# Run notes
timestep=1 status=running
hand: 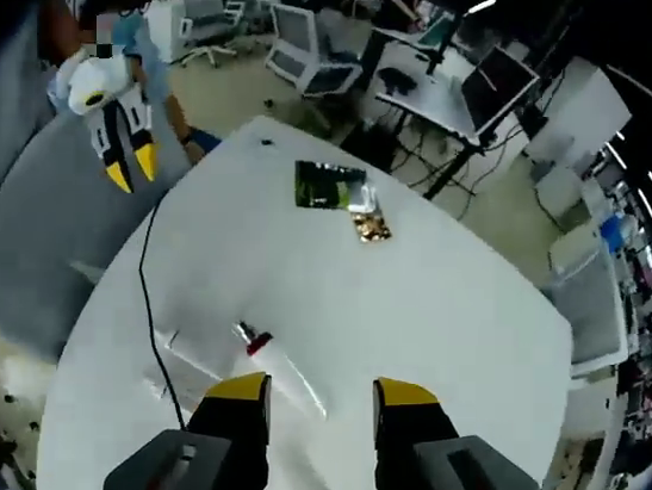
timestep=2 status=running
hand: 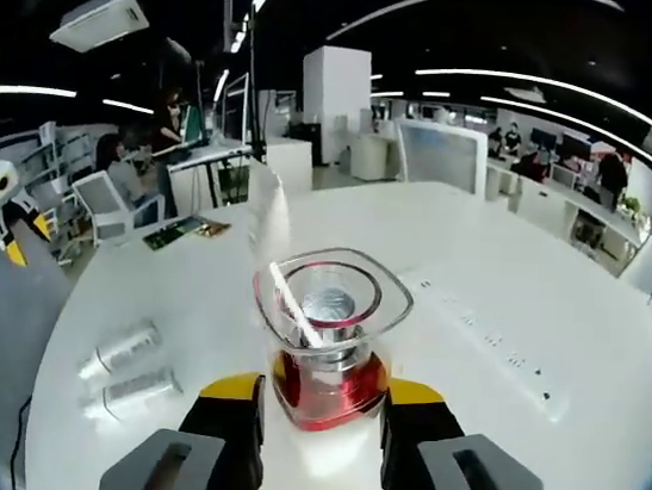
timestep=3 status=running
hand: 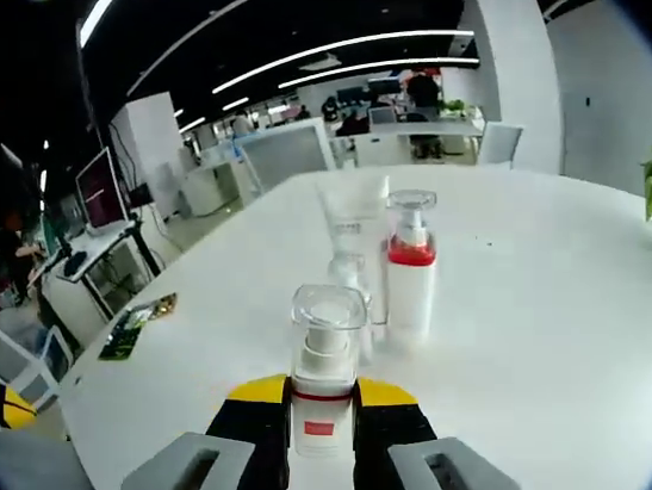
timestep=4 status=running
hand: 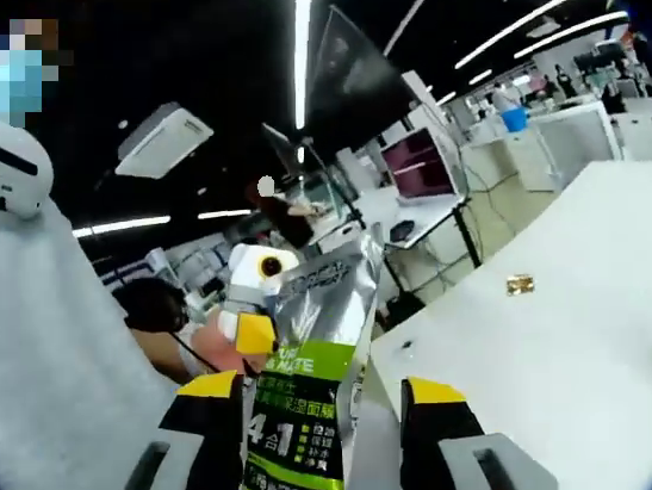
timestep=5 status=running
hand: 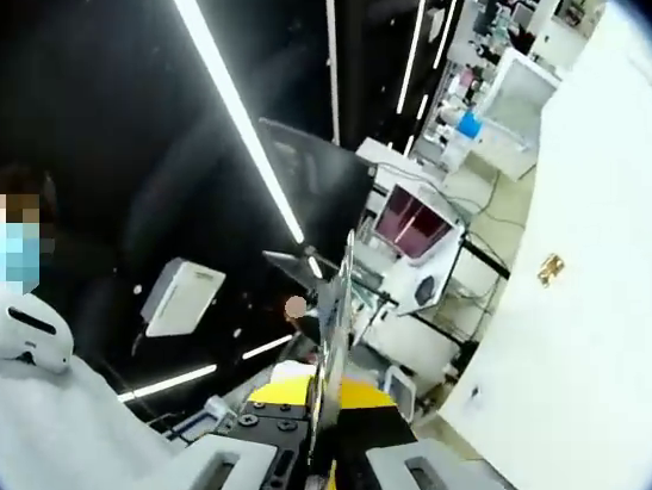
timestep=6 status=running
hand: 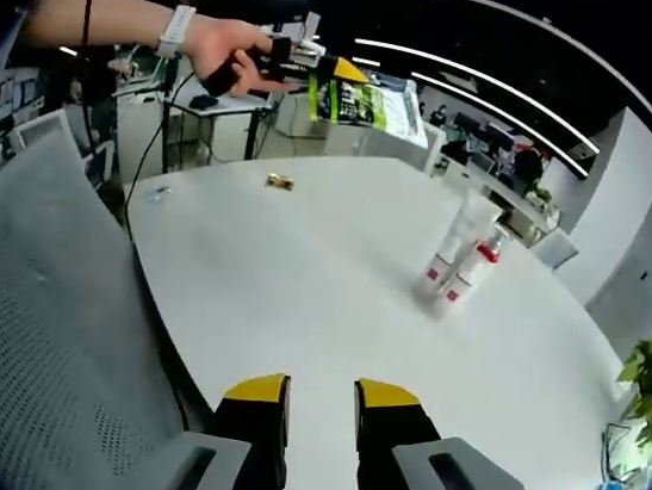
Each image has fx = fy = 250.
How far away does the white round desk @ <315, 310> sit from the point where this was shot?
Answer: ~0.305 m
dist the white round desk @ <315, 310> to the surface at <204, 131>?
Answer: ~2.102 m
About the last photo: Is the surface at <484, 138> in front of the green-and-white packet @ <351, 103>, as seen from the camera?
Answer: no
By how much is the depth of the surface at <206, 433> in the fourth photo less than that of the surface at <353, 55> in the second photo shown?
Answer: 3.721 m
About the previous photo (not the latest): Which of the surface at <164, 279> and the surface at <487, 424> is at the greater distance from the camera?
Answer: the surface at <164, 279>
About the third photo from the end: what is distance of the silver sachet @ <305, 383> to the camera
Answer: ~0.103 m
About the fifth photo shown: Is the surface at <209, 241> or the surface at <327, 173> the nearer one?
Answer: the surface at <327, 173>
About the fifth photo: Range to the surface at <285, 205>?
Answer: ~3.417 m
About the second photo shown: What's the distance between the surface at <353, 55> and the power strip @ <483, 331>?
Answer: ~5.135 m
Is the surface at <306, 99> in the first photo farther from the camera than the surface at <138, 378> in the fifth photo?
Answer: no
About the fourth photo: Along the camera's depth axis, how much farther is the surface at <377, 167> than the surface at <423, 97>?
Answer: ~1.057 m
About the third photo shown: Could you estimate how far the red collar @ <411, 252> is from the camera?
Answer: ~0.179 m
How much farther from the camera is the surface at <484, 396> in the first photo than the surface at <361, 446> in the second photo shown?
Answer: 0.194 m
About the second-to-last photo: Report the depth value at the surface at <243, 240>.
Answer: ~3.298 m
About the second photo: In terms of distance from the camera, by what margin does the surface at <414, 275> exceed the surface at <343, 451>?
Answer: ~0.209 m
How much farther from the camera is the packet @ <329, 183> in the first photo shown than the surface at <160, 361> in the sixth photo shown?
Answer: 0.252 m
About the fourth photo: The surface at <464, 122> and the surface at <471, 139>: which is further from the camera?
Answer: the surface at <464, 122>
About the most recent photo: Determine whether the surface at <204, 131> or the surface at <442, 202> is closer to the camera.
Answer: the surface at <442, 202>
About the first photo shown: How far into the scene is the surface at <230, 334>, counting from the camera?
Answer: ~0.290 m
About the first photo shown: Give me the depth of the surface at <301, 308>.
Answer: ~0.333 m
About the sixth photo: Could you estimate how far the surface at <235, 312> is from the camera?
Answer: ~0.269 m
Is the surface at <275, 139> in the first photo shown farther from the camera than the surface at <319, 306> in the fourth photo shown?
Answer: yes
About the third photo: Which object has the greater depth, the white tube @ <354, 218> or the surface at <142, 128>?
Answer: the surface at <142, 128>
